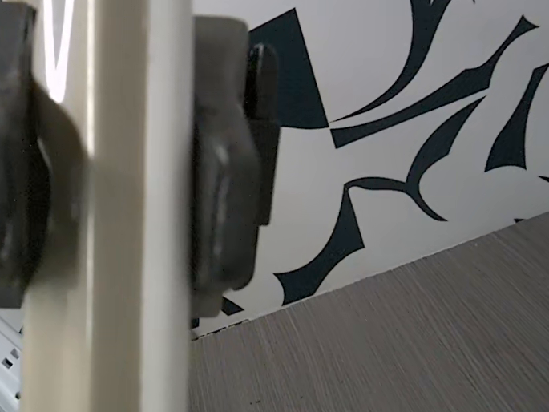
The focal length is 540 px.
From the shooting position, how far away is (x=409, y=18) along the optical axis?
2.210 feet

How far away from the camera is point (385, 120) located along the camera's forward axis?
2.340 ft

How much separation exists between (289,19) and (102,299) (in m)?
0.621

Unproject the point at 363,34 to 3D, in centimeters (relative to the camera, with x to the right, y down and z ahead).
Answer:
(8.3, -17.2, 67.0)

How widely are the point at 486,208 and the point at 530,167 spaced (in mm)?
59

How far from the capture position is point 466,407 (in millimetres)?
517

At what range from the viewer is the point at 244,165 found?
2.61 inches

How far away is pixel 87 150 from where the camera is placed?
0.193ft

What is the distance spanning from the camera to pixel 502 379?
1.754ft

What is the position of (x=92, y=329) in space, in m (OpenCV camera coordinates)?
(-0.020, 0.013, 0.057)

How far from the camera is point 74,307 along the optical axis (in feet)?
0.193

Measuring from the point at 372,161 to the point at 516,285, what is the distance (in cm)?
19.7

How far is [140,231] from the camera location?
2.34 inches

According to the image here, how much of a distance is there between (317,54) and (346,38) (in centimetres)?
3.2

